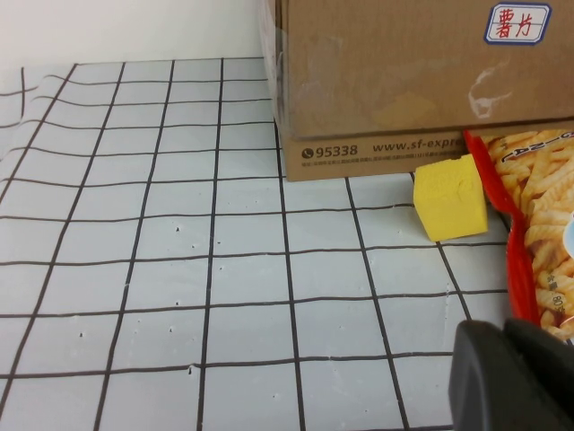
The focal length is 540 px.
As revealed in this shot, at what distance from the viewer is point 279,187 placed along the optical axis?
0.416 m

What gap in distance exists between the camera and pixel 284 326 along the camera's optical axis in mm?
314

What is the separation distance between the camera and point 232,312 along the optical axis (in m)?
0.322

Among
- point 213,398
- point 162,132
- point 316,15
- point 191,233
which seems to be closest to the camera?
point 213,398

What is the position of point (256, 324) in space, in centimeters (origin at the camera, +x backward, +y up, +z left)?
(-31.5, -5.9, 1.7)

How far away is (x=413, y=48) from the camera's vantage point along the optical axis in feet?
1.133

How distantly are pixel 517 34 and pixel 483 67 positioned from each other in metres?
0.027

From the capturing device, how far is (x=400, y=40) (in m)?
0.340

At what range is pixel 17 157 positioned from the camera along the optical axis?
449 millimetres

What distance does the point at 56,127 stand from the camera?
1.593 feet

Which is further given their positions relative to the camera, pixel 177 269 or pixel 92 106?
pixel 92 106

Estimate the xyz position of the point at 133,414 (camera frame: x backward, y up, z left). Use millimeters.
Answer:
(-274, -96, 76)

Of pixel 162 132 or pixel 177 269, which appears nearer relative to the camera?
pixel 177 269

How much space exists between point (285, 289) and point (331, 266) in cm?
3.6

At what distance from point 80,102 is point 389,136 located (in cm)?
30.2

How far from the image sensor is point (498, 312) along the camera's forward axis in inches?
12.64

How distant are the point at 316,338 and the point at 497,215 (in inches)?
6.75

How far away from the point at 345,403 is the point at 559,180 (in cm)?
19.1

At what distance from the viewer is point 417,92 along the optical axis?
370 millimetres

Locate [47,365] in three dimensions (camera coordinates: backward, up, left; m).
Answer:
(-0.297, -0.077, 0.128)

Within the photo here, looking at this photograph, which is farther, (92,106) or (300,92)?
(92,106)

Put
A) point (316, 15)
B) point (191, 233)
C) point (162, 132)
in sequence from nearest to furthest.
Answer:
point (316, 15), point (191, 233), point (162, 132)

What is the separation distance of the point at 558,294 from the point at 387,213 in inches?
5.14
